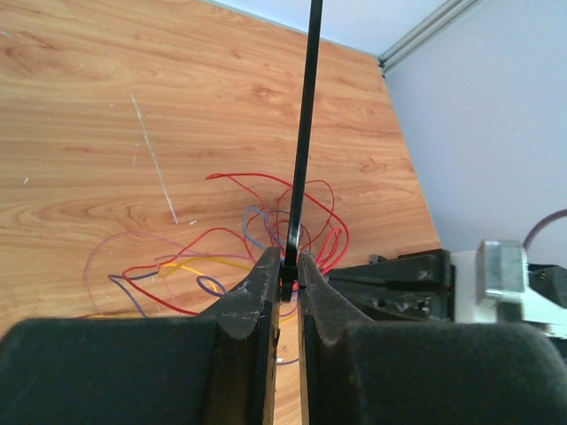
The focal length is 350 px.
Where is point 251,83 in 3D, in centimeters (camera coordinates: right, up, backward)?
(-5.9, 20.6, -53.8)

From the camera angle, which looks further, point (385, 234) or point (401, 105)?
point (401, 105)

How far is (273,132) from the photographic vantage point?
0.535 meters

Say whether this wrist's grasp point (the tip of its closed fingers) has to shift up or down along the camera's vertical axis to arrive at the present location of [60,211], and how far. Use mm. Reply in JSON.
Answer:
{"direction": "up", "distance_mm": 23}

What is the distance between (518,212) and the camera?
0.668 metres

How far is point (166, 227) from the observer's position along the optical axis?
0.390 metres

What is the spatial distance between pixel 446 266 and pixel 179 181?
0.305 metres

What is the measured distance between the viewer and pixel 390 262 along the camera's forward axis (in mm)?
292

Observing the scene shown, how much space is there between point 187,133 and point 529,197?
2.065 ft

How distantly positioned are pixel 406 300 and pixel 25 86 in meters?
0.419

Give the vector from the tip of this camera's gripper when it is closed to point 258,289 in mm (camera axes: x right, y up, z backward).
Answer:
(-8, -2, 50)

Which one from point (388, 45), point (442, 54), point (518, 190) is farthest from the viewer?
point (388, 45)

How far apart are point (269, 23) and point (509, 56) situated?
0.464 metres

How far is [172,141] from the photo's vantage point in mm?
427

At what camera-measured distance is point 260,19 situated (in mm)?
601

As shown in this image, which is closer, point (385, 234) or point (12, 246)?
point (12, 246)

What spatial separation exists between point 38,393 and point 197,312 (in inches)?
14.62

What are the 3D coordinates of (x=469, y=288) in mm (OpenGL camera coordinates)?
(132, -53, -251)

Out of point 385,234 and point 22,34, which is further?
point 385,234

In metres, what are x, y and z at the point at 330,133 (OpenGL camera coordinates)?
(0.075, 0.147, -0.618)

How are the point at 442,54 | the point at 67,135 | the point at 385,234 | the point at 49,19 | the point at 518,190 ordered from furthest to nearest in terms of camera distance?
the point at 442,54 > the point at 518,190 > the point at 385,234 > the point at 49,19 > the point at 67,135

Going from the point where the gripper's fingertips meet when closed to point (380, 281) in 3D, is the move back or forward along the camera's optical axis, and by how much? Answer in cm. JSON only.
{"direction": "forward", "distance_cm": 13.9}

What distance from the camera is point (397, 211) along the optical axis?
66.4 cm

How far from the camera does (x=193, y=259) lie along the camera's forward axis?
0.397 meters

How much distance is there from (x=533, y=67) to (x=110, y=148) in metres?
0.725

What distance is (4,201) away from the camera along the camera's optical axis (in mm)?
309

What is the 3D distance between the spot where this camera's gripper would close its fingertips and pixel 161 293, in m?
0.262
